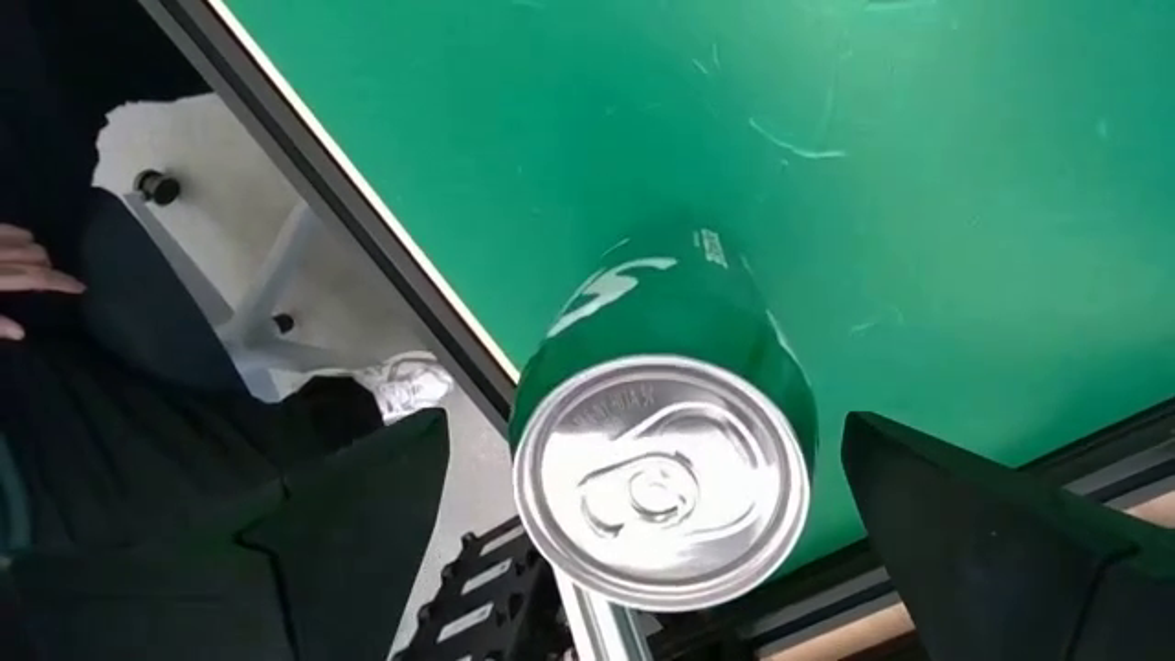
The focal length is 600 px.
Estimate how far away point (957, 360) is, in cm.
21.7
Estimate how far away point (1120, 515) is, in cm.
6.8
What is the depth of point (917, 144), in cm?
19.5
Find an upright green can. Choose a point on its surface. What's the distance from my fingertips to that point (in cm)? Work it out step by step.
Where the fingertips would meet: at (651, 435), depth ≈ 10.9 cm
Upright green can: at (671, 414), depth ≈ 10.5 cm
Forward = object depth - fingertip depth = 10.5 - 10.9 = -0.4 cm
Right of the fingertips ≈ 0.3 cm
Down from the fingertips ≈ -0.5 cm
Straight-line distance = √(forward² + right² + down²) = √((-0.4)² + 0.3² + (-0.5)²) = 0.7 cm
